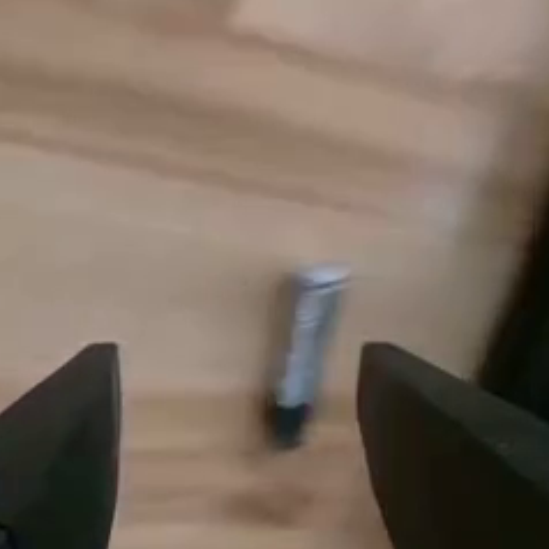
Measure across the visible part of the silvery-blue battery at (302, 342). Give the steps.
Physical span ≈ 4.7 cm
Edge pixels: (277, 445), (323, 263)
Span in the image = √((323 − 277)² + (445 − 263)²) = 188 px
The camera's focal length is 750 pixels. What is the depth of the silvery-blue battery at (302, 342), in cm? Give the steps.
Depth = focal length × physical span / span in the image = 750 × 4.7 / 188 = 18.8 cm
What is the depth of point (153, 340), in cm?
16.7
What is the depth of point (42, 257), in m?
0.154
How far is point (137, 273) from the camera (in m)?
0.161
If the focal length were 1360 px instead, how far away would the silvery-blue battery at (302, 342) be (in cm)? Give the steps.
Depth = focal length × physical span / span in the image = 1360 × 4.7 / 188 = 34.0 cm
